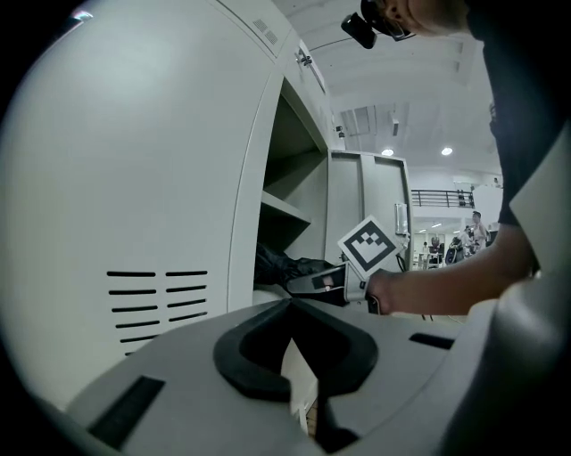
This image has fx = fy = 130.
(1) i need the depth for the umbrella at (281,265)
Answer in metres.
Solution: Its depth is about 0.252 m.
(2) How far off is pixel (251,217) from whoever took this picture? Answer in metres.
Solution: Its depth is about 0.126 m.
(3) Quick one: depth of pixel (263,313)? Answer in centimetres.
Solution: Approximately 8.2 cm.
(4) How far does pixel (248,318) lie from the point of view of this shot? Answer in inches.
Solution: Maybe 2.9 in.
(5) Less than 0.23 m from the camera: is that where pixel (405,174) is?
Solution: No
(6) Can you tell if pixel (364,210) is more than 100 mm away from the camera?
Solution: Yes
